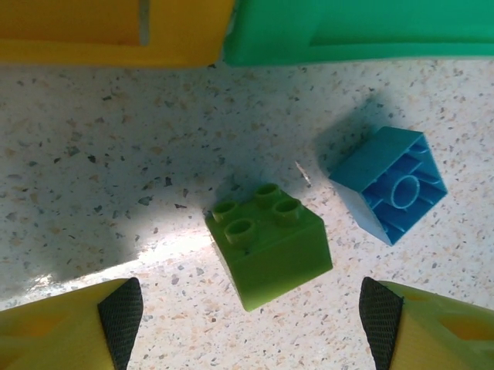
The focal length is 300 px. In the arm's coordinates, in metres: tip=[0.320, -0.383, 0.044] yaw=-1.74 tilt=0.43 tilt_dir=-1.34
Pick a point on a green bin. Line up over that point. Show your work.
Green bin: at (347, 34)
Going straight down, the gripper lands at: (251, 294)
Error right in the image ≈ 0.020 m
Error up in the image ≈ 0.072 m
Image right, in the arm's axes = (cos(yaw), sin(yaw)) = (cos(-1.74), sin(-1.74)) = (-0.168, -0.986)
Image up, in the arm's axes = (-sin(yaw), cos(yaw)) = (0.986, -0.168)
Move = error right * image right + error up * image up = 0.020 * (-0.168, -0.986) + 0.072 * (0.986, -0.168) = (0.068, -0.032) m
New position = tip + move = (0.320, -0.383) + (0.068, -0.032) = (0.388, -0.415) m
Distance to move = sqrt(0.068^2 + (-0.032)^2) = 0.075 m
Lined up before the move (within 0.02 m)? 0.075 >= 0.02, so no
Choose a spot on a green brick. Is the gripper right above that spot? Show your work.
Green brick: at (265, 243)
Going straight down, the gripper lands at: (251, 294)
Error right in the image ≈ 0.004 m
Error up in the image ≈ 0.018 m
Image right, in the arm's axes = (cos(yaw), sin(yaw)) = (cos(-1.74), sin(-1.74)) = (-0.168, -0.986)
Image up, in the arm's axes = (-sin(yaw), cos(yaw)) = (0.986, -0.168)
Move = error right * image right + error up * image up = 0.004 * (-0.168, -0.986) + 0.018 * (0.986, -0.168) = (0.017, -0.007) m
New position = tip + move = (0.320, -0.383) + (0.017, -0.007) = (0.337, -0.390) m
Distance to move = sqrt(0.017^2 + (-0.007)^2) = 0.018 m
Lined up (within 0.02 m)? 0.018 < 0.02, so yes
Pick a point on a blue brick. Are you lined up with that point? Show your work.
Blue brick: at (390, 186)
Going straight down, the gripper lands at: (251, 294)
Error right in the image ≈ 0.056 m
Error up in the image ≈ 0.027 m
Image right, in the arm's axes = (cos(yaw), sin(yaw)) = (cos(-1.74), sin(-1.74)) = (-0.168, -0.986)
Image up, in the arm's axes = (-sin(yaw), cos(yaw)) = (0.986, -0.168)
Move = error right * image right + error up * image up = 0.056 * (-0.168, -0.986) + 0.027 * (0.986, -0.168) = (0.017, -0.060) m
New position = tip + move = (0.320, -0.383) + (0.017, -0.060) = (0.337, -0.443) m
Distance to move = sqrt(0.017^2 + (-0.060)^2) = 0.062 m
Lined up (within 0.02 m)? 0.062 >= 0.02, so no
